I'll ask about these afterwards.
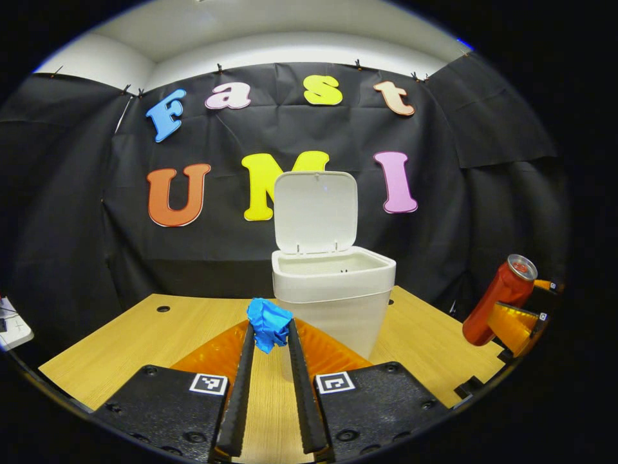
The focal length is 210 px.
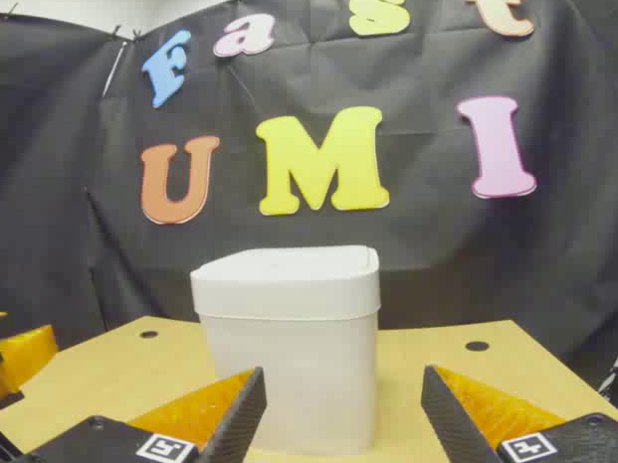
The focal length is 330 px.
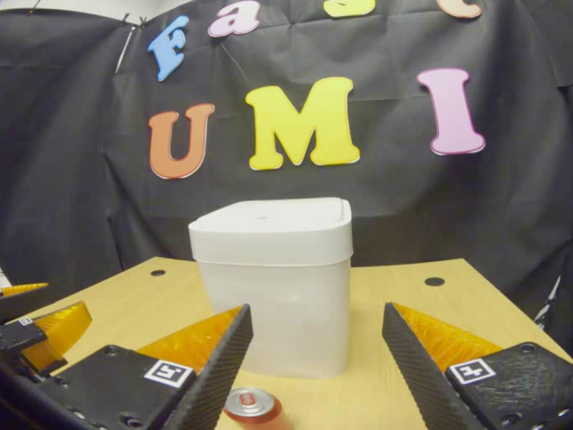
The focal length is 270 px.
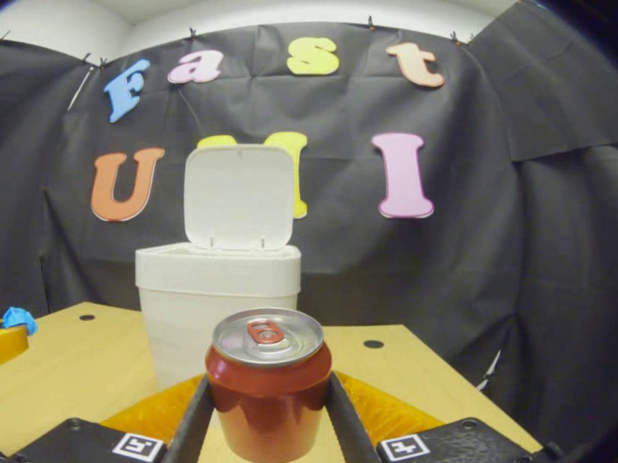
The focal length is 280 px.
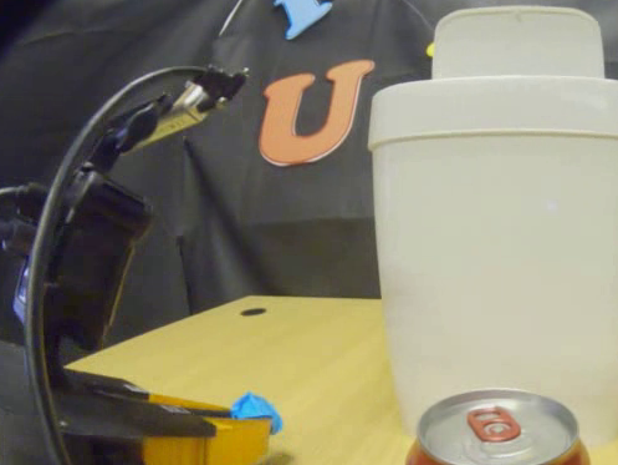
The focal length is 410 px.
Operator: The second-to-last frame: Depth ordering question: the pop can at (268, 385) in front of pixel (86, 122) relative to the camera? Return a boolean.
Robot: True
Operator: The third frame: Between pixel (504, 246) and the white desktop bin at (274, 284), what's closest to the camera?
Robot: The white desktop bin at (274, 284)
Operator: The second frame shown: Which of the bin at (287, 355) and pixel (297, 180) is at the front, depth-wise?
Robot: The bin at (287, 355)
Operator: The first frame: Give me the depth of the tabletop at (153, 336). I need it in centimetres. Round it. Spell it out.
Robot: Thirty-six centimetres
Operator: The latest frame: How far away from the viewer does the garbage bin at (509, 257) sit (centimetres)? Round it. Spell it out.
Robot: Twenty-two centimetres
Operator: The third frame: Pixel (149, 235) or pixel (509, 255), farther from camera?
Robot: Pixel (149, 235)
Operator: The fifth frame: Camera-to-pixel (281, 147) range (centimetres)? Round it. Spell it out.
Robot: One hundred centimetres
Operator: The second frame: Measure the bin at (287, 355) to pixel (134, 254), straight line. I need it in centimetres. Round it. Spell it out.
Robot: Eighty-nine centimetres
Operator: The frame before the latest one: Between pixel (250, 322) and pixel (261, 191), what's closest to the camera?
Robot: Pixel (250, 322)
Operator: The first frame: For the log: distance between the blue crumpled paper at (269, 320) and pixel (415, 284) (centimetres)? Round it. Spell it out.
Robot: Ninety-one centimetres
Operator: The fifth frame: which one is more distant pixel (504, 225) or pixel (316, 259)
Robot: Pixel (316, 259)
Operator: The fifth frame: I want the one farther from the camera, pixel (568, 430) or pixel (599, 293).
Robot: Pixel (599, 293)
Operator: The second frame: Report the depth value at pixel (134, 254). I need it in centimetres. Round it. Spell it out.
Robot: Ninety-eight centimetres
